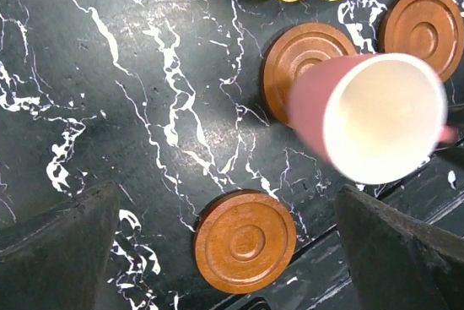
gripper tip distance to the pink cup (inches): 7.0
